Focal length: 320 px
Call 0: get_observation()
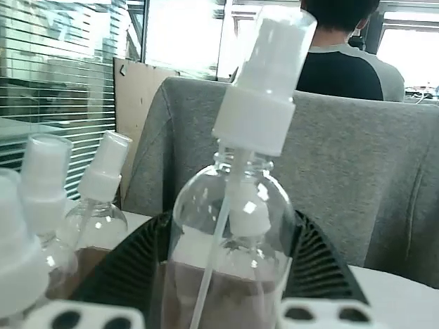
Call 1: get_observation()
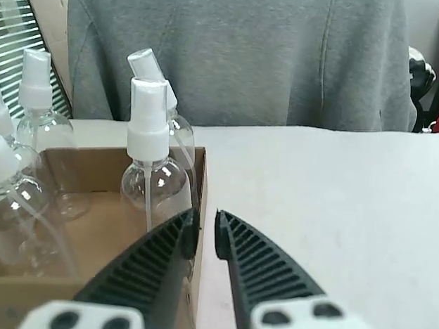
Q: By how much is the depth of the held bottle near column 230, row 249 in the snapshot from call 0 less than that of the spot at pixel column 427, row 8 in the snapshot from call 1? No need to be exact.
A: 1816 millimetres
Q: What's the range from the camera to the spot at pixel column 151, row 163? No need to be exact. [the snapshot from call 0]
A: Approx. 476 millimetres
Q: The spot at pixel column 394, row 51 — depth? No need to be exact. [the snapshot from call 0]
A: Approx. 2108 millimetres
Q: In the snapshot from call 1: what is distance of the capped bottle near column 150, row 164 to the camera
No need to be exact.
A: Approx. 189 millimetres
